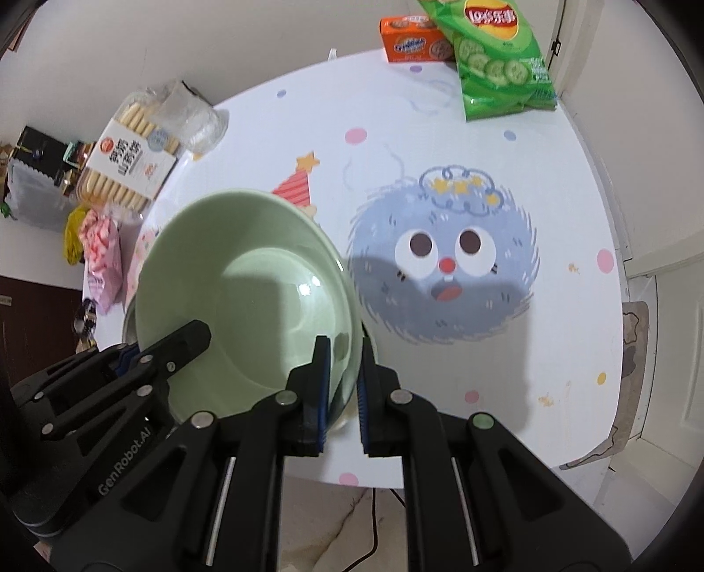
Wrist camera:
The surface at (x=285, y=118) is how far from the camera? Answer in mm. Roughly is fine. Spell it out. Three hundred two millimetres.
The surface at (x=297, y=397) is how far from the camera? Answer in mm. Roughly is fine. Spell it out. Seventy-six millimetres.
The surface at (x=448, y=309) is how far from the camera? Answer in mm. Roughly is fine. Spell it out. Two hundred fifteen millimetres.
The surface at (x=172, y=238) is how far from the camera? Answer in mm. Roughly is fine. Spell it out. One hundred thirteen millimetres.
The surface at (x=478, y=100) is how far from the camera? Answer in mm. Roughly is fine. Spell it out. Two hundred five millimetres.
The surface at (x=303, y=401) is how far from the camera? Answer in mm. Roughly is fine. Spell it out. Seventy-seven millimetres.
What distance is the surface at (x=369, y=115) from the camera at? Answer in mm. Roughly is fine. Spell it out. Two hundred sixty-five millimetres.
